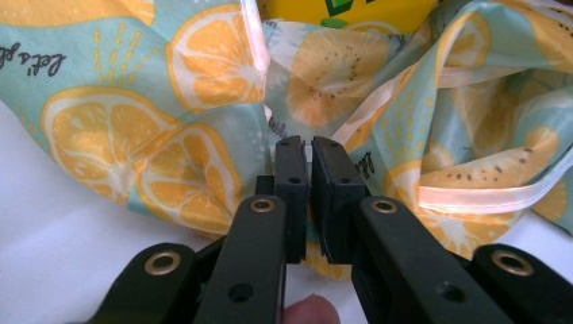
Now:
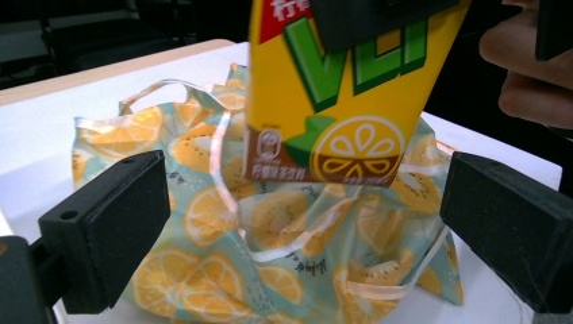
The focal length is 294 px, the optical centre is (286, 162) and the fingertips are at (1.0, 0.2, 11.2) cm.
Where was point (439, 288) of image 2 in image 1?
[562, 210]
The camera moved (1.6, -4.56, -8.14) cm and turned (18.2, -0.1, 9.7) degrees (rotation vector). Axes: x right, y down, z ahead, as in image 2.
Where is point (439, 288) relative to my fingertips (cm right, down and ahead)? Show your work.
In image 1: (562, 210)
Lens distortion: small
With the camera's turn undone = (562, 210) rotated by (-18.2, 0.1, -9.7) degrees = (599, 260)
Disparity in x = 599 - 439 = 160 px
Pixels from centre = 599 - 286 = 313 px
Depth = (focal length * move right - pixels from centre * move ahead) / disparity = (294 * 1.6 - 313 * (-8.14)) / 160 = (470.4 - (-2547.82)) / 160 = 3018.22 / 160 = 18.9 cm
Right of the camera = (x - centre x) * depth / focal length = (439 - 286) * 18.9 / 294 = 9.8 cm
Down from the camera = (y - centre y) * depth / focal length = (288 - 162) * 18.9 / 294 = 8.1 cm
From the fingertips = (right, down, depth) - fingertips = (9.8, 8.1, 18.9) - (1.0, 0.2, 11.2) = (8.8, 7.9, 7.7) cm
Would the fingertips close on that exact spot? no
